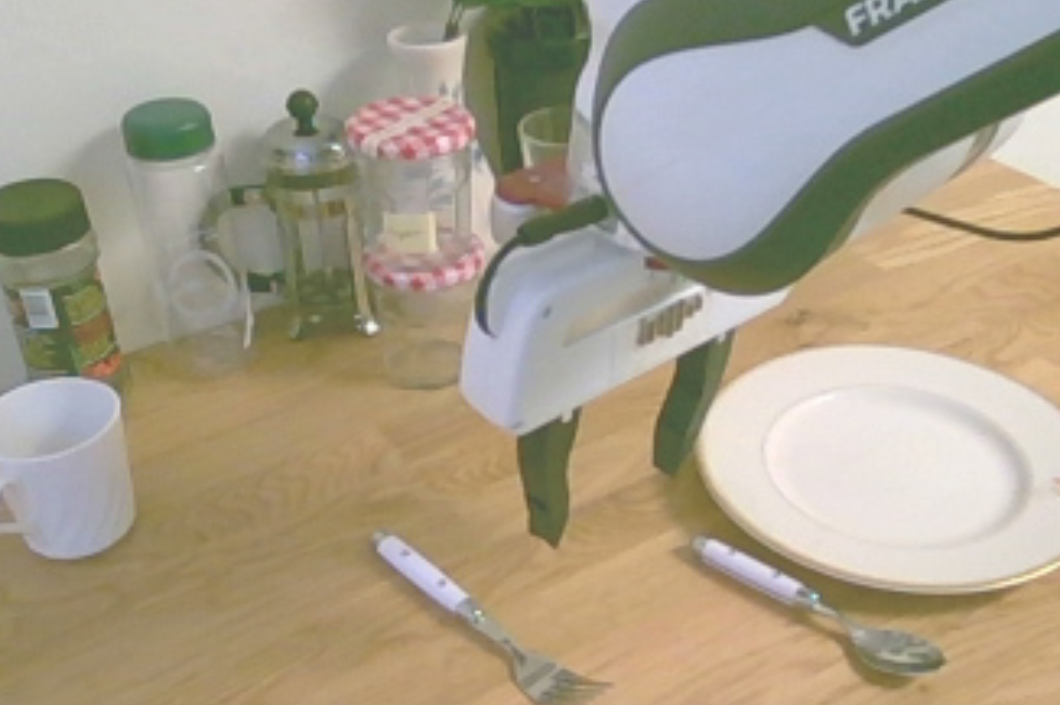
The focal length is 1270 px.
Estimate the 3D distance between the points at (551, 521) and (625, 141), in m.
0.28
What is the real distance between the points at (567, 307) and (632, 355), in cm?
6.4
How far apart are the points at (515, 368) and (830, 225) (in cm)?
18.5
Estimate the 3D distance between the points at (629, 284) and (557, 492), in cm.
11.8
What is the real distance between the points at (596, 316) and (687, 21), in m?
0.19
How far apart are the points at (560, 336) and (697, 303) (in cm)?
8.7
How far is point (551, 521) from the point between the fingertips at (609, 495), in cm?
5.3
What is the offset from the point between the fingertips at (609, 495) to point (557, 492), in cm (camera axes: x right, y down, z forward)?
-2.8, -0.4, -6.0
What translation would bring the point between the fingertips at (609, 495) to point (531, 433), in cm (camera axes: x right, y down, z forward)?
-4.1, -3.2, -7.5
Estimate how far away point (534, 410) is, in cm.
55.5
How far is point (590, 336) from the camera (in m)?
0.55
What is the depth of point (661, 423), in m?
0.69
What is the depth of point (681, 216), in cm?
39.0
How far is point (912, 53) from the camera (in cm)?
33.7
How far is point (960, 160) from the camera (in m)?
0.43
